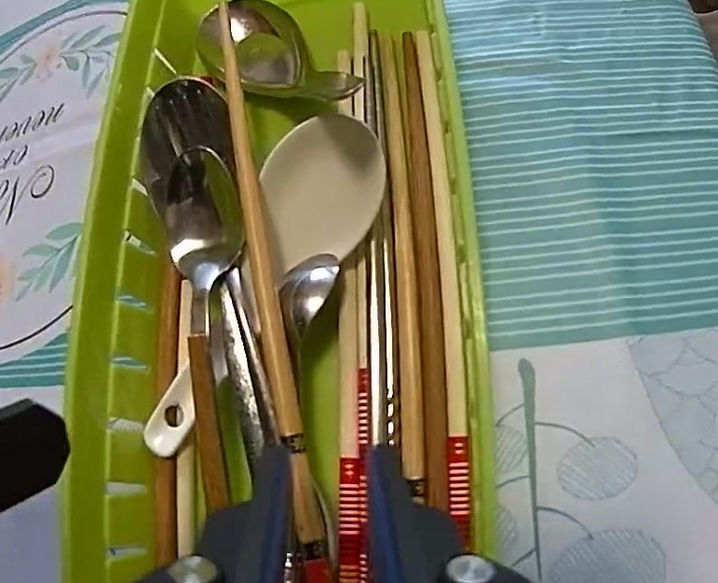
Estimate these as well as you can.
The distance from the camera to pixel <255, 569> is 7.8 cm.
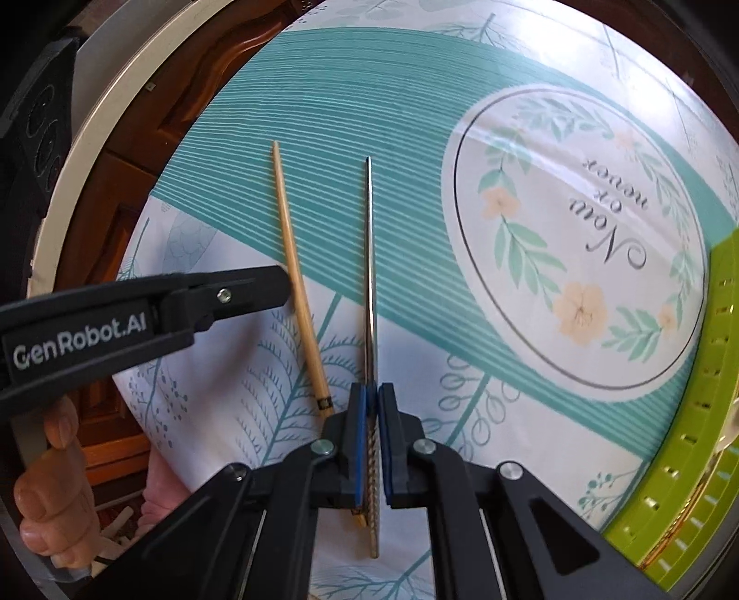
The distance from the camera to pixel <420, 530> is 11.9 cm.
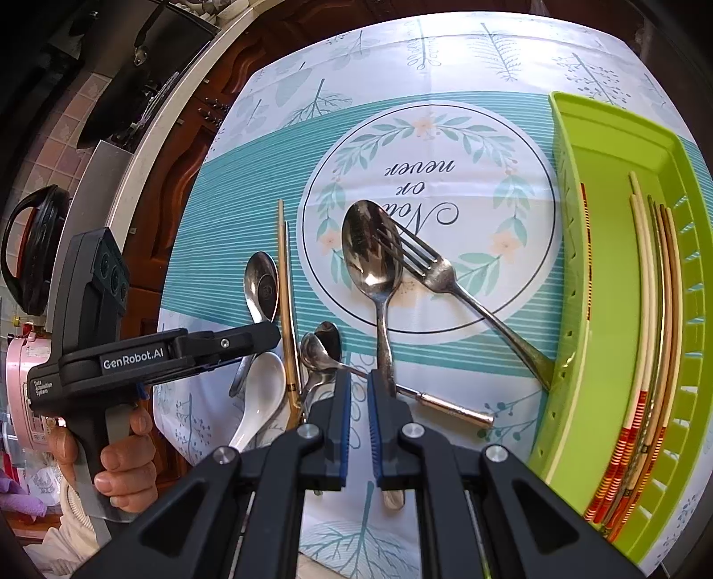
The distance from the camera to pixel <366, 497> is 15.8 cm.
